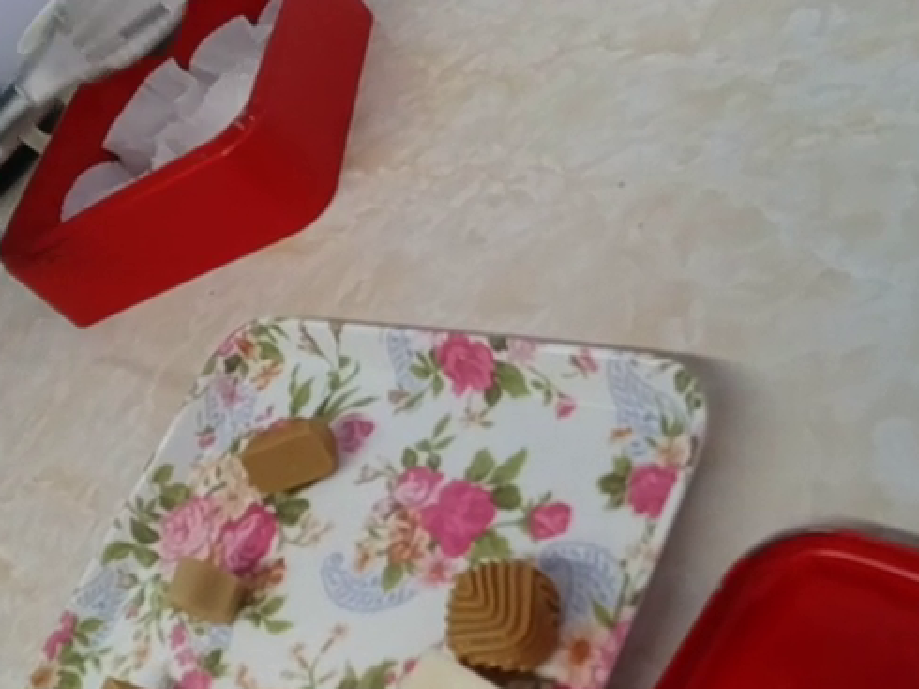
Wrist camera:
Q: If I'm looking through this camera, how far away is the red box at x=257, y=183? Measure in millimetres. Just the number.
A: 407
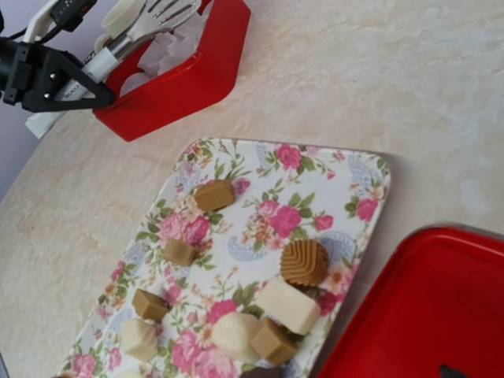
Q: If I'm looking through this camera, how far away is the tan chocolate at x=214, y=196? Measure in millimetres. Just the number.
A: 318
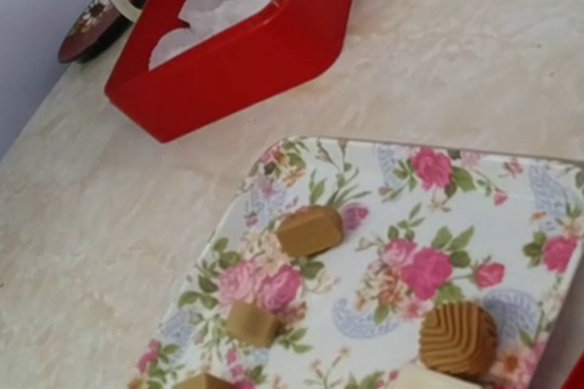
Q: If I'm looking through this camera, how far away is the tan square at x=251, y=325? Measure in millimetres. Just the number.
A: 306
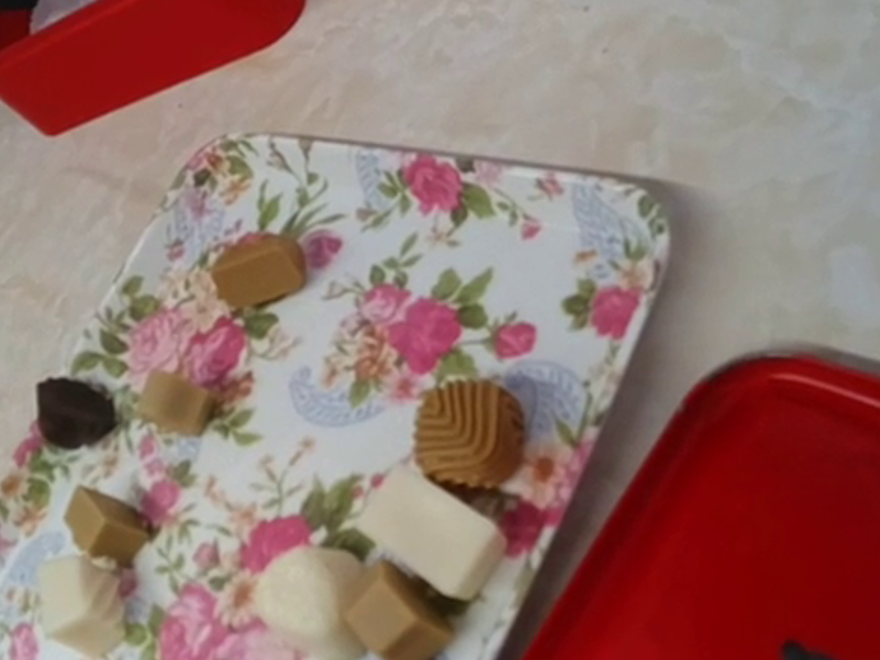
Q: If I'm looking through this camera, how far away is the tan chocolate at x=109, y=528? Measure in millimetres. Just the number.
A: 293
